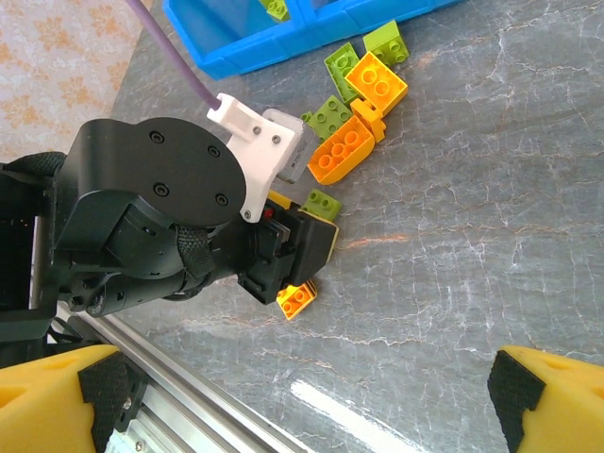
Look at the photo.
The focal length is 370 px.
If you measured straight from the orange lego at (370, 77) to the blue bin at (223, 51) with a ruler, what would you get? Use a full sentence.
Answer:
The straight-line distance between the orange lego at (370, 77) and the blue bin at (223, 51) is 7.2 inches.
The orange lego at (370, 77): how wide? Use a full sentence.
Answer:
The width across the orange lego at (370, 77) works out to 1.3 inches.
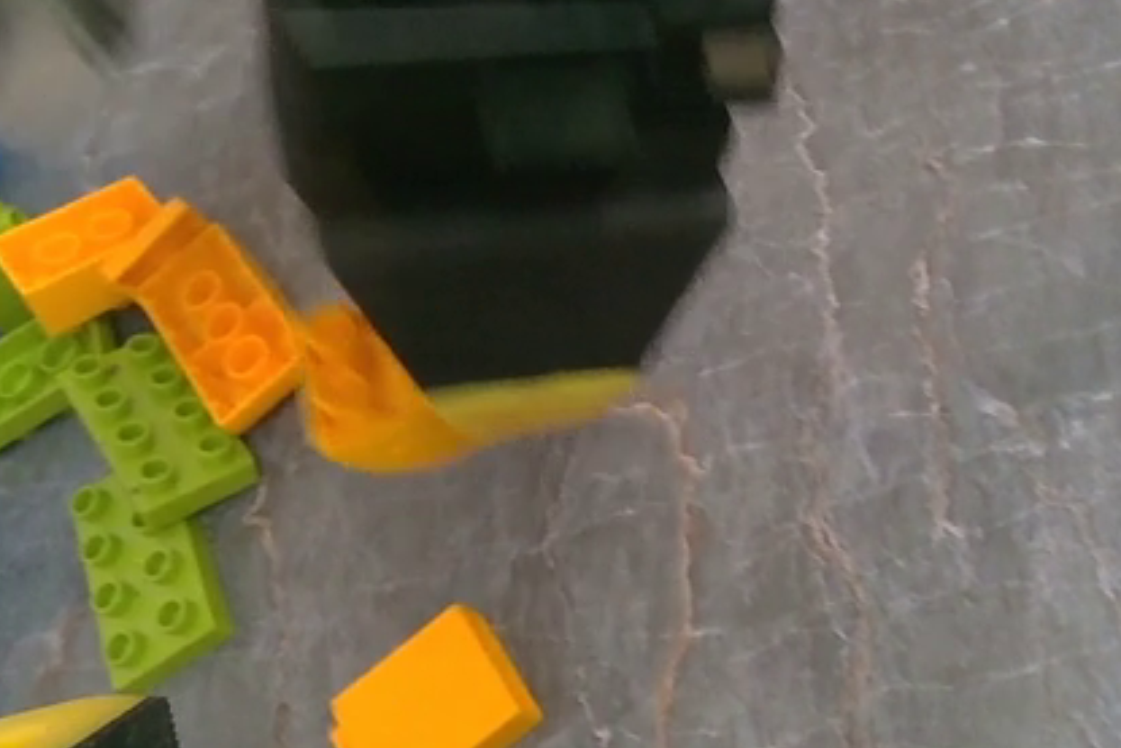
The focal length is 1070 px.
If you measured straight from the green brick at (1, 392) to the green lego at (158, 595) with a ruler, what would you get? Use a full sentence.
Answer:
The straight-line distance between the green brick at (1, 392) and the green lego at (158, 595) is 3.9 inches.
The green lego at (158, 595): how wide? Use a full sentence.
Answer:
The width across the green lego at (158, 595) works out to 1.3 inches.
